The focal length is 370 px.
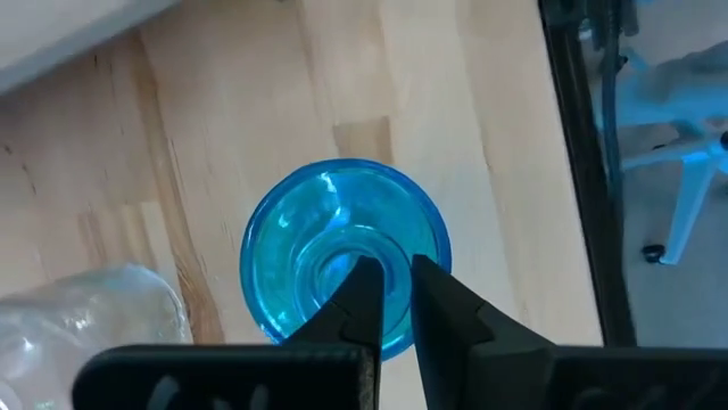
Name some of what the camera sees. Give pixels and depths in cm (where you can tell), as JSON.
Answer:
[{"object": "clear vase", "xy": [91, 313]}, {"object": "blue vase", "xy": [329, 256], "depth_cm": 11.6}]

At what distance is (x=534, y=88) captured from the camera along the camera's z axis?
21.4cm

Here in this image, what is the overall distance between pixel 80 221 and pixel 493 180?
8.56 inches

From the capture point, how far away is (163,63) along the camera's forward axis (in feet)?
0.604

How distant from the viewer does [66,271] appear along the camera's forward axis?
7.06 inches

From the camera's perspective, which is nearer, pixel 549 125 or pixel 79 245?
pixel 79 245

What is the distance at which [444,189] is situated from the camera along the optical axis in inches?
8.16

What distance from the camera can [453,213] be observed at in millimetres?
208

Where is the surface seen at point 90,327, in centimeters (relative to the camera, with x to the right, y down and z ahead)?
(-13.7, 5.9, 18.1)

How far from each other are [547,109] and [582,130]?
2.5cm

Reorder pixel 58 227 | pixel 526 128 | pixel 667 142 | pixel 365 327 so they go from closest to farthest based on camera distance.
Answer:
pixel 365 327
pixel 58 227
pixel 526 128
pixel 667 142

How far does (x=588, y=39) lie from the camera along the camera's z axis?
0.678 ft

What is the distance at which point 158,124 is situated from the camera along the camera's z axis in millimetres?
184

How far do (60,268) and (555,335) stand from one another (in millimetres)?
271

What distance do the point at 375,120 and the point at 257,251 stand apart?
0.113 meters

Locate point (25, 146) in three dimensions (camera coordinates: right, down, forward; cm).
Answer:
(-16.4, -3.0, 17.6)

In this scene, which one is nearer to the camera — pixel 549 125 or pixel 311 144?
pixel 311 144

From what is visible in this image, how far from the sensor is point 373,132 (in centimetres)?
20.1
